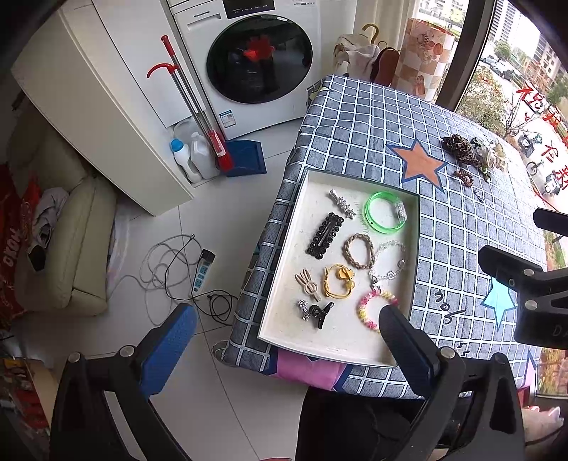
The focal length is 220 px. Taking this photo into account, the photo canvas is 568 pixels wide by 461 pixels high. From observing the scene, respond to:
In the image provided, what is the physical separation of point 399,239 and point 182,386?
41.82 inches

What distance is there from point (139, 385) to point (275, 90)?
1.190 m

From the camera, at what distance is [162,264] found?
98.6 cm

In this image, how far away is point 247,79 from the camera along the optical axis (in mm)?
805

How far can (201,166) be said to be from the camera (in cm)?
101.8

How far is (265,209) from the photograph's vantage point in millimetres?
1031

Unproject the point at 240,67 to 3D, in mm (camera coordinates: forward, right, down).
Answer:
(736, -203, -782)

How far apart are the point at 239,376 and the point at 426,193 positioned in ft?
3.040

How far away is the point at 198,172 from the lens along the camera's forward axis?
3.490 ft

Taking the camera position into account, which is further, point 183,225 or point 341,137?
point 183,225

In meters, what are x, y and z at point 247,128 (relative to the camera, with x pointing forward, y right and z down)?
(1.123, -0.221, -0.650)

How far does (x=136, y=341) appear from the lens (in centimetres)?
86.2

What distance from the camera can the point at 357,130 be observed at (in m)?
0.430

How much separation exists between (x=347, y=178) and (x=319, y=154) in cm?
9.4

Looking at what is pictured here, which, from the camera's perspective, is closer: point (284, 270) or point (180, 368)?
point (284, 270)

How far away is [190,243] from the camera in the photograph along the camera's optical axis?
1.007 m

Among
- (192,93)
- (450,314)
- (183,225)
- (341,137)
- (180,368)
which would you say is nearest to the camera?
(450,314)

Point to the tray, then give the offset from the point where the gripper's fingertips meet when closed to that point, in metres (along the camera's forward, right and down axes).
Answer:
[284,277], offset (0.216, -0.003, 0.021)
